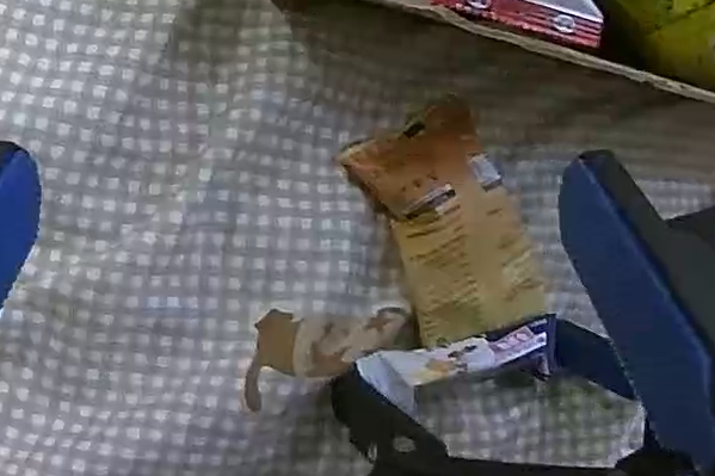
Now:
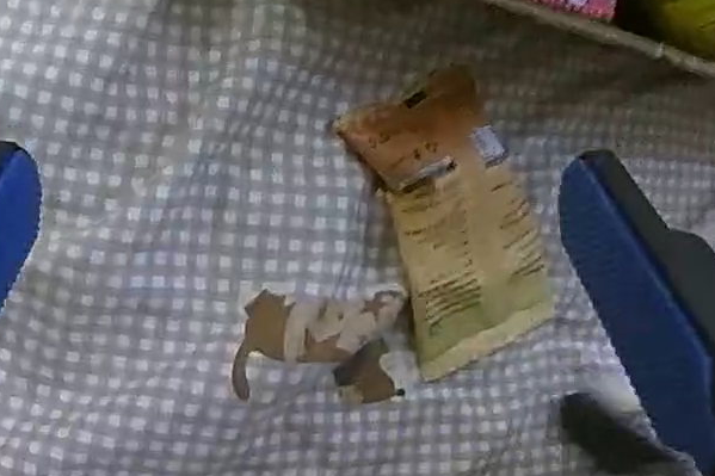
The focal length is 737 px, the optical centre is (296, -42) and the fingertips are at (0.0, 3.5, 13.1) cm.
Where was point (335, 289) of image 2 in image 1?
[340, 307]
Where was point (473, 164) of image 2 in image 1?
[471, 189]
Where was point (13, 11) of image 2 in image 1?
[32, 48]
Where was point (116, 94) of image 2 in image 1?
[131, 126]
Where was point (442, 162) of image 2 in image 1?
[442, 190]
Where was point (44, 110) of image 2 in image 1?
[64, 142]
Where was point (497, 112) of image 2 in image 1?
[490, 138]
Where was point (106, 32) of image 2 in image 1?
[120, 68]
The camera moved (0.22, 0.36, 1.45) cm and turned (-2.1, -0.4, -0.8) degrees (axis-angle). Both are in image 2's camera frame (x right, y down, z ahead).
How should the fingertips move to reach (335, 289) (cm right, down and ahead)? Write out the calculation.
Match in image 1: (340, 307)
Lens distortion: too large to triangulate
Estimated depth ≈ 21.9 cm
Right of the camera ≈ 1.2 cm
Down from the camera ≈ 10.6 cm
Offset = (right, down, depth) - fingertips = (1.2, 10.6, 21.9) - (0.0, 3.5, 13.1) = (1.2, 7.1, 8.8) cm
Between the fingers? no
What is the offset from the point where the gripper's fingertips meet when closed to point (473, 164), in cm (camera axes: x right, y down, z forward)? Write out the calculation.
Match in image 1: (471, 189)
Lens distortion: too large to triangulate
Estimated depth ≈ 23.8 cm
Right of the camera ≈ 6.0 cm
Down from the camera ≈ 7.0 cm
Offset = (right, down, depth) - fingertips = (6.0, 7.0, 23.8) - (0.0, 3.5, 13.1) = (6.0, 3.5, 10.7) cm
Between the fingers? no
